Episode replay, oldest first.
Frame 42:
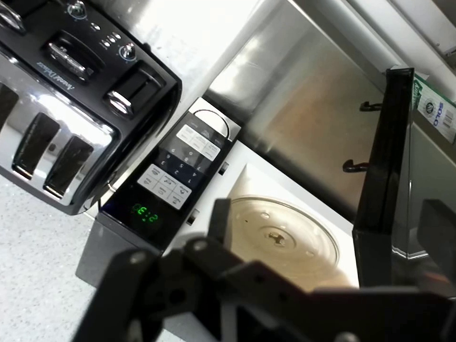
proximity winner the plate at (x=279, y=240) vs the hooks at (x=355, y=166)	hooks
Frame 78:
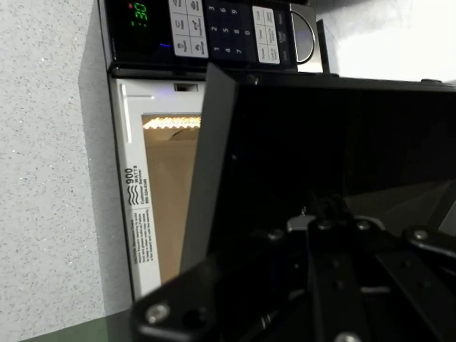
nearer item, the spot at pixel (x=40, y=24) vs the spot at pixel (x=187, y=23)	spot at pixel (x=187, y=23)
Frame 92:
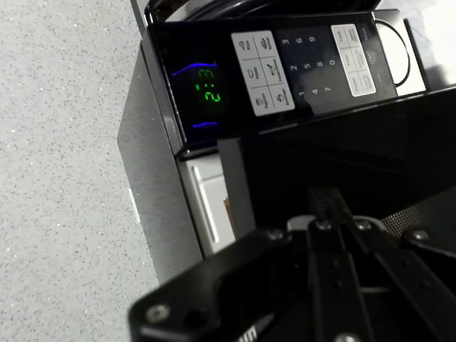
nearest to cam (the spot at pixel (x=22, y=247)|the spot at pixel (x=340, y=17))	spot at pixel (x=340, y=17)
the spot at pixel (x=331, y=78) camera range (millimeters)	297
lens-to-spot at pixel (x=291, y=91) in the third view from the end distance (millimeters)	518
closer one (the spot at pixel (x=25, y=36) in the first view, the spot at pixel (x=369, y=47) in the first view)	spot at pixel (x=25, y=36) in the first view
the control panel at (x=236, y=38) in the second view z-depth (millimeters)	393
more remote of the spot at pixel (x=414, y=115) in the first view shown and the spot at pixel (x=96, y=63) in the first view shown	spot at pixel (x=96, y=63) in the first view shown
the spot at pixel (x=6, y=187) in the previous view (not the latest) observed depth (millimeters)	736
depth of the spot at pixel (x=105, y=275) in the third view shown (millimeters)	693
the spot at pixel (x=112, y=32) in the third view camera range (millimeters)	751
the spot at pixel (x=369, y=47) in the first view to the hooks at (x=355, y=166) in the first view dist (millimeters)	470
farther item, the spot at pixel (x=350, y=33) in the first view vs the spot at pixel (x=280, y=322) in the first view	spot at pixel (x=350, y=33) in the first view
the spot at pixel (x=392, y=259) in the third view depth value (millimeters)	96
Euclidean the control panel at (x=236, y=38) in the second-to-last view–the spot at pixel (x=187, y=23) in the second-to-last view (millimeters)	57
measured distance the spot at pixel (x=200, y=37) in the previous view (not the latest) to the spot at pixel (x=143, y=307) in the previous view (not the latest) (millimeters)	335
